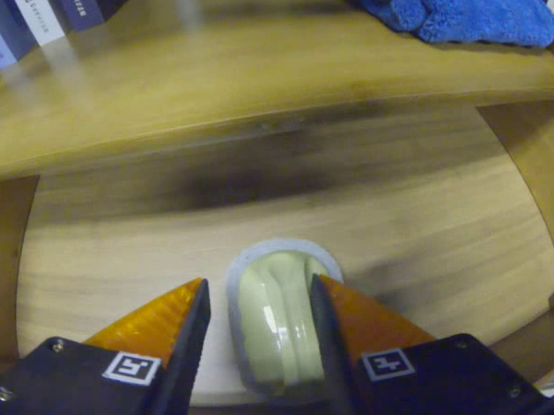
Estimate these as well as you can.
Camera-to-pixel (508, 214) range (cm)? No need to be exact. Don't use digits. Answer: Twenty-one centimetres.
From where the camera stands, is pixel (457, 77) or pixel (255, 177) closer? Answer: Pixel (457, 77).
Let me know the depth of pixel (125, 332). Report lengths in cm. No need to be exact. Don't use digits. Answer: Nine centimetres.
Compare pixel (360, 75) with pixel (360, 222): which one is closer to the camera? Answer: Pixel (360, 75).
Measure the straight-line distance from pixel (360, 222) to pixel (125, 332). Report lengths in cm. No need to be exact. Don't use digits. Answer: Eighteen centimetres.
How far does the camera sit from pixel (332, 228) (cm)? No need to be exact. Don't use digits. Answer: Twenty-two centimetres.
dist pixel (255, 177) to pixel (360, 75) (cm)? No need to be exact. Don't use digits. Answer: Thirteen centimetres.
